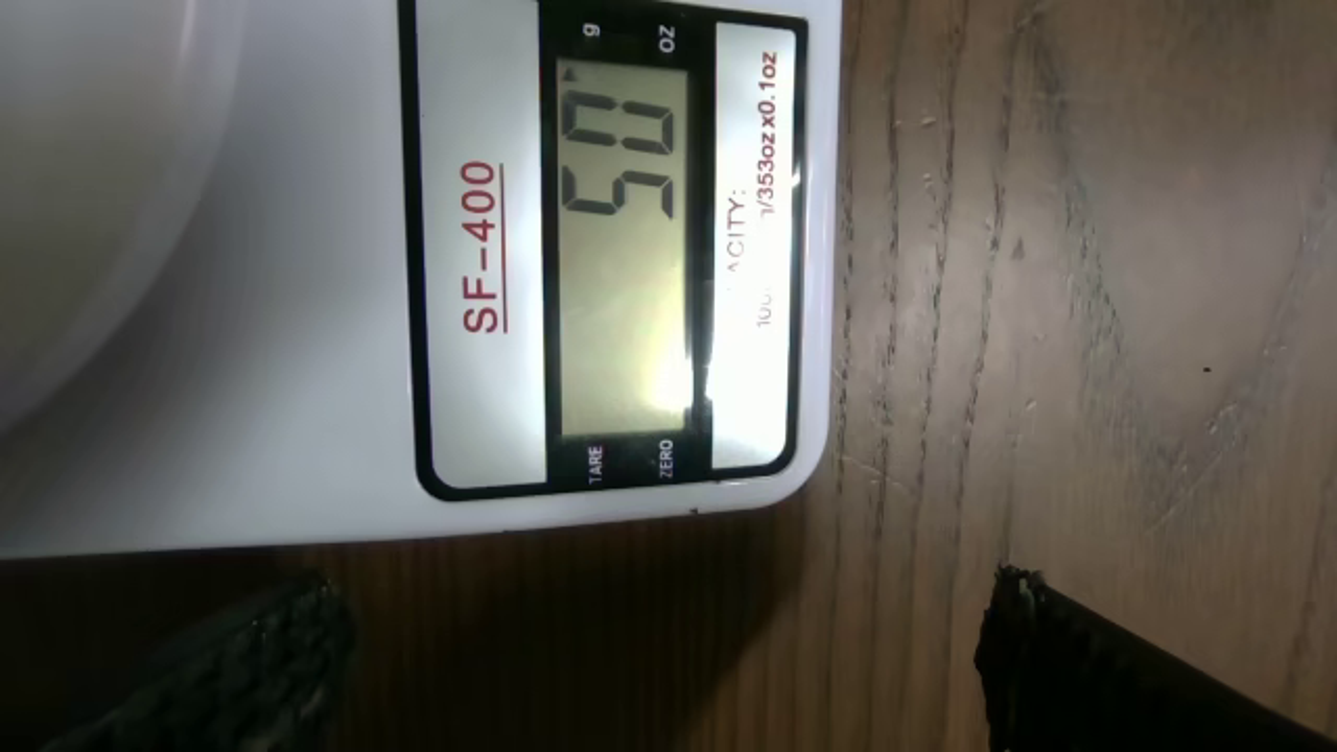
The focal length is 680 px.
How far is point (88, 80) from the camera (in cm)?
7.0
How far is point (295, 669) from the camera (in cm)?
8.6
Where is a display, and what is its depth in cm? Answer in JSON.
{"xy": [619, 101], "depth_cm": 9.3}
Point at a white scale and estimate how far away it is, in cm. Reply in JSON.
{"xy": [475, 333], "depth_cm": 9.1}
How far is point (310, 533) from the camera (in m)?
0.09
